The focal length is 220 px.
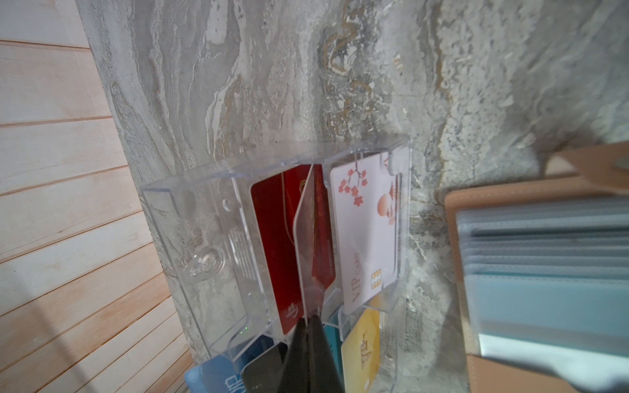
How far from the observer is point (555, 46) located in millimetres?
89

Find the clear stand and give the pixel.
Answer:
(204,221)

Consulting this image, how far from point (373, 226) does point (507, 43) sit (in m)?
0.10

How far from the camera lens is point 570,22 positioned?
0.279 ft

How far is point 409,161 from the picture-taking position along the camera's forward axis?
0.13 metres

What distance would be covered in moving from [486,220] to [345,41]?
11.5 centimetres

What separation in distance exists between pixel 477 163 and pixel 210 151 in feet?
0.70

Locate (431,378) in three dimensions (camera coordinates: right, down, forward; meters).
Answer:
(0.104, 0.137, 0.184)

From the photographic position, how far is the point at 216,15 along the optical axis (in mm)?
159

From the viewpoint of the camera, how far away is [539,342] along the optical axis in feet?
0.38

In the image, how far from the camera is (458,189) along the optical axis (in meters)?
0.12

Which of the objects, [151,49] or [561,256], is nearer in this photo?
[561,256]

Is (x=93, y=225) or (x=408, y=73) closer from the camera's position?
(x=408, y=73)

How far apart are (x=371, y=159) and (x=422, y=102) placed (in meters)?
0.04

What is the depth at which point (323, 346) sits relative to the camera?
0.07 m

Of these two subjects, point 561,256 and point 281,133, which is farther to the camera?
point 281,133

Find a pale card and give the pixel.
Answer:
(306, 237)

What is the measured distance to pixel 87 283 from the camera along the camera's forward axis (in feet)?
1.16

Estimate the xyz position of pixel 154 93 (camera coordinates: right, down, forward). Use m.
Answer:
(-0.159, -0.106, 0.229)
